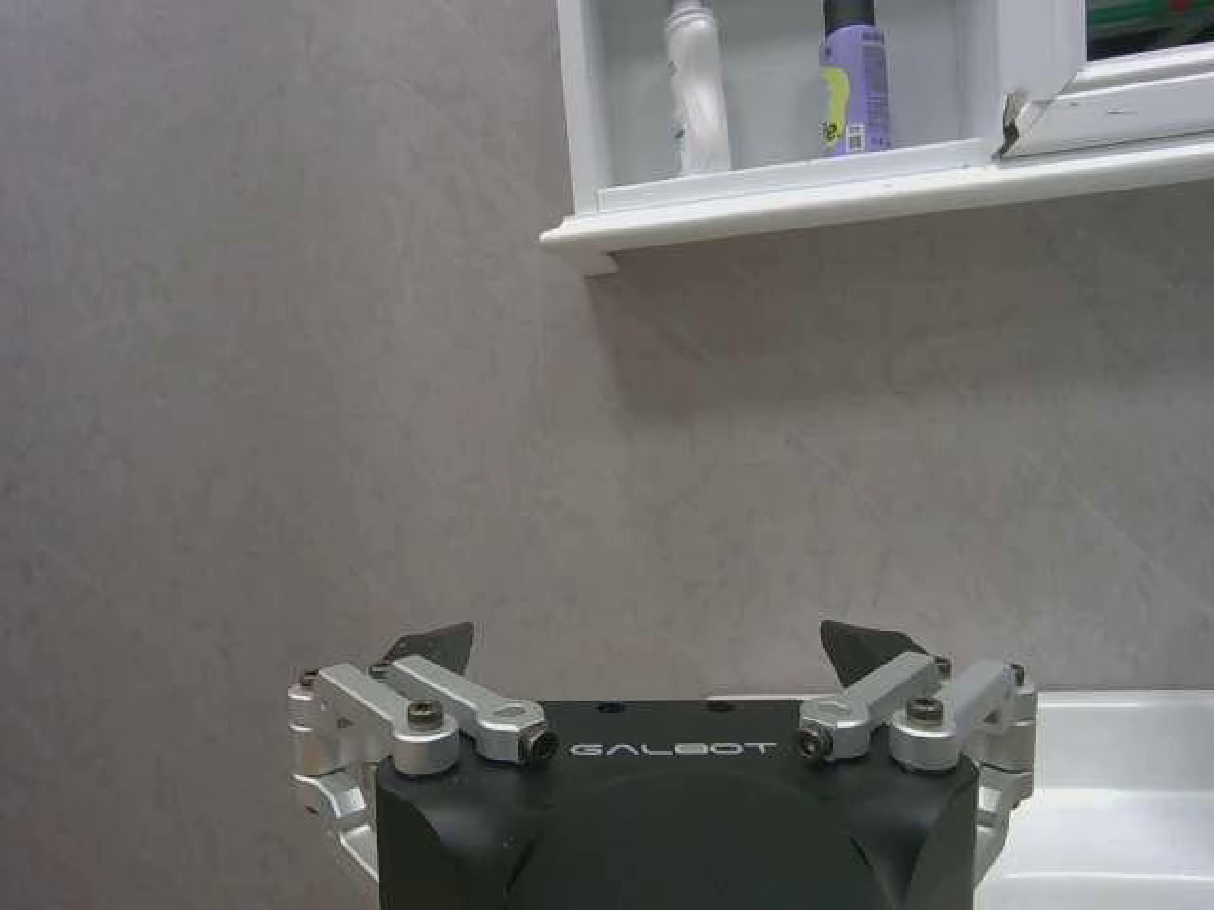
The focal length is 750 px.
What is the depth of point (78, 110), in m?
0.70
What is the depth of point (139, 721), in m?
0.76
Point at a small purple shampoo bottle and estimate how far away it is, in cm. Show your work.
Location: (854, 48)
Opposite edges: (824, 78), (886, 77)
Size in the image = √((886 - 824)² + (78 - 77)²) = 62 px
Physical size ≈ 4.2 cm
Distance from the camera = focal length · physical size / size in the image = 750 · 4.2 / 62 = 50.8 cm
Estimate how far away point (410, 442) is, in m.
0.67
